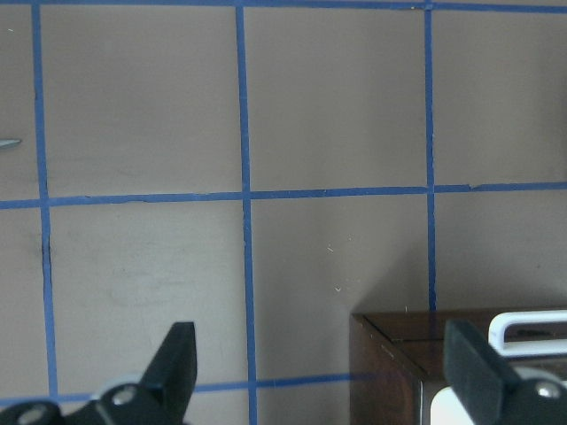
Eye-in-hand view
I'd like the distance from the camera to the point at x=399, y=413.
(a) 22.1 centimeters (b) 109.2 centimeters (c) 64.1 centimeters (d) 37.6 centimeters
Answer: d
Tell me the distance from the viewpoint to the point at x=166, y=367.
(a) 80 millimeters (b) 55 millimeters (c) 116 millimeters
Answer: c
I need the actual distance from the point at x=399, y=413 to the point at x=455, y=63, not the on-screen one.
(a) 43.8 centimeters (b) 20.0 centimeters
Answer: a
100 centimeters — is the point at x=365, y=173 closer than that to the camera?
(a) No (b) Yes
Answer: b
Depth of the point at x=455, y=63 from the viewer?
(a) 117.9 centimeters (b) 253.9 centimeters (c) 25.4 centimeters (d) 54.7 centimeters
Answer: d
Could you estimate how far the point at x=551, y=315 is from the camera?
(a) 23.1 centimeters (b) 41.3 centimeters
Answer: b
